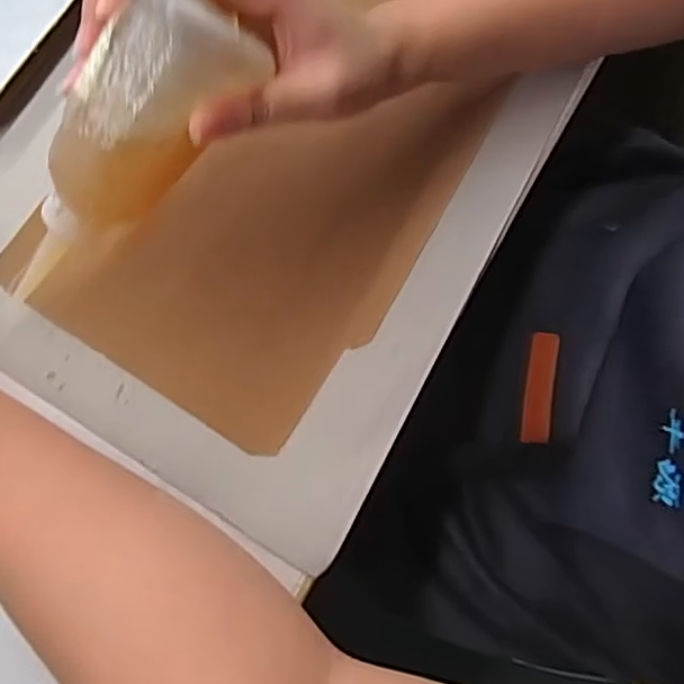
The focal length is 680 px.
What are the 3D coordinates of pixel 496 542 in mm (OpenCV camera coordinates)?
(87, 119, 468)

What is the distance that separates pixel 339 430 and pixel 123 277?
0.430 ft

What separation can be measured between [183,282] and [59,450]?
10.5 cm

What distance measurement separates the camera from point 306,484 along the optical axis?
32.9 cm

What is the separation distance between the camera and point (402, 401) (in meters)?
0.342

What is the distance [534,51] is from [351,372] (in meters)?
0.194

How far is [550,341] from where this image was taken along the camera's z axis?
17.03 inches

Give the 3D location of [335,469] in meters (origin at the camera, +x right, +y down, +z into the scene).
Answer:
(-0.008, 0.057, 0.332)

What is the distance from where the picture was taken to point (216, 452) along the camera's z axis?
0.325 metres

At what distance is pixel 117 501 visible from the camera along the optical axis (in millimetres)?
281

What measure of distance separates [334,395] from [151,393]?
0.090m

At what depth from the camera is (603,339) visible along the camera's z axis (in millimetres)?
415

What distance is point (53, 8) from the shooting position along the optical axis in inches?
13.47

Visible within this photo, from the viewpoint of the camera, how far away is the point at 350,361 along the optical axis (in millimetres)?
346

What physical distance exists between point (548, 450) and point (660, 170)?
9.57 inches

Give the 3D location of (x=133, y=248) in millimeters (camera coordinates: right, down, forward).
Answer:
(-110, -49, 332)

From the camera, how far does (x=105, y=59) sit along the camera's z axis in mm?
231
